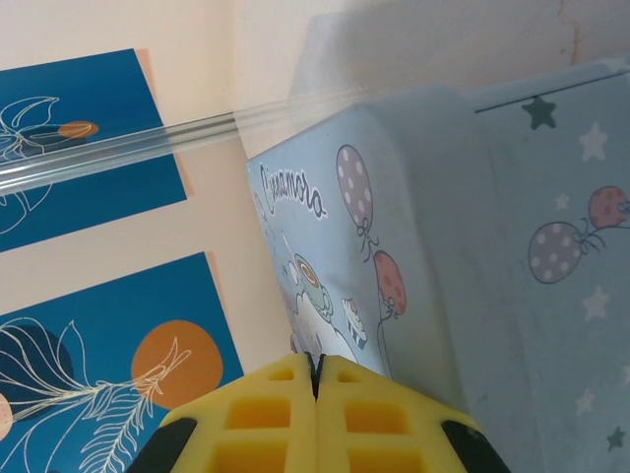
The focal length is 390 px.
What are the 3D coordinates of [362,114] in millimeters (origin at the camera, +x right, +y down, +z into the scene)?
(10, -25, 78)

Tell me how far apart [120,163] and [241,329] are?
39.7 centimetres

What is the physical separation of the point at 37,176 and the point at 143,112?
0.775ft

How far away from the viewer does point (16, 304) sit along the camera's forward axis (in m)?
0.677

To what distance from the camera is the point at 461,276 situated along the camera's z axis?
71 millimetres

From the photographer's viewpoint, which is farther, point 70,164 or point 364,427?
point 70,164

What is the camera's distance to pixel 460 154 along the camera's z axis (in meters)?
0.069

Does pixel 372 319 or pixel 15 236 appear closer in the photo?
pixel 372 319

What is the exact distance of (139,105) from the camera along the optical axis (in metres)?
0.637

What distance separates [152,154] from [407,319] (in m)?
0.771

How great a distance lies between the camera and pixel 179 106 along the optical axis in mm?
688

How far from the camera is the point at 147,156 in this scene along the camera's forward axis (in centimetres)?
75.3

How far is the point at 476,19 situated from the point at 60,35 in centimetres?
49.4

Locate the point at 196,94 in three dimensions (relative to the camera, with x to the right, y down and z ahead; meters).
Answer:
(-0.201, -0.245, 0.663)

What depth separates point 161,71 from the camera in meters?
0.571

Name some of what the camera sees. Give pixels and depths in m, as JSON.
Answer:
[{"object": "tin box", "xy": [472, 276], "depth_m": 0.072}]

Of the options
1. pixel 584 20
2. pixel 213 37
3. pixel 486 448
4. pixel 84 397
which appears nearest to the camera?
pixel 486 448

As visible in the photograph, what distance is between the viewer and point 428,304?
0.239ft
